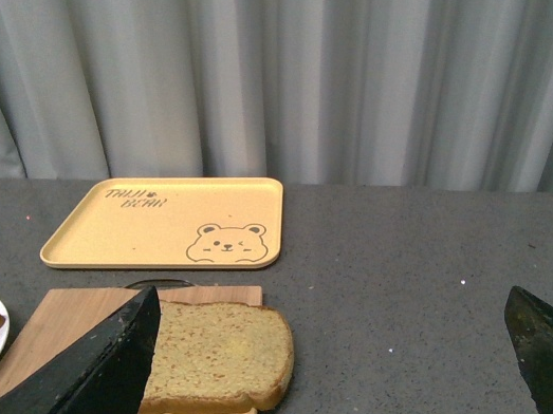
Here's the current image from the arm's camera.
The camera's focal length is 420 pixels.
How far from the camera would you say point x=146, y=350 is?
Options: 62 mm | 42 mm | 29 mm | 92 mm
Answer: 92 mm
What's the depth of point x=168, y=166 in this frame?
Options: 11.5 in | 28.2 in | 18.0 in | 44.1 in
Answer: 28.2 in
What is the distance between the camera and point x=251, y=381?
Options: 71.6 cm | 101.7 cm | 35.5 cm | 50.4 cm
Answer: 35.5 cm
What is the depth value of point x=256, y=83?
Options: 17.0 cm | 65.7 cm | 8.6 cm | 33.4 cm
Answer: 65.7 cm
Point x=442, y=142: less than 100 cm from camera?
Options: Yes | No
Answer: Yes
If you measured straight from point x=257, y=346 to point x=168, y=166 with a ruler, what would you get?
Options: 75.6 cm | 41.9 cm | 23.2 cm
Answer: 41.9 cm
